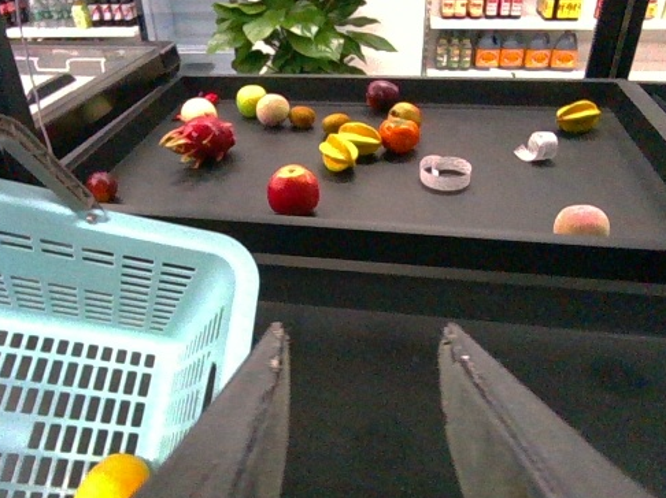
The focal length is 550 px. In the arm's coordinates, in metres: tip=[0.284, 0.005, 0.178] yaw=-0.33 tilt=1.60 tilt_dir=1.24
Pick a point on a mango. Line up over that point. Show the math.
Mango: at (108, 490)
Spot straight below the gripper: below the image
Error right in the image ~ -0.181 m
Error up in the image ~ 0.196 m
Image right, in the arm's axes = (cos(yaw), sin(yaw)) = (cos(-0.33), sin(-0.33)) = (0.946, -0.324)
Image up, in the arm's axes = (-sin(yaw), cos(yaw)) = (0.324, 0.946)
Move = error right * image right + error up * image up = -0.181 * (0.946, -0.324) + 0.196 * (0.324, 0.946) = (-0.108, 0.244) m
New position = tip + move = (0.284, 0.005) + (-0.108, 0.244) = (0.176, 0.249) m
Length of the move = sqrt((-0.108)**2 + 0.244**2) = 0.267 m
Lined up already (within 0.02 m)? 0.267 >= 0.02, so no
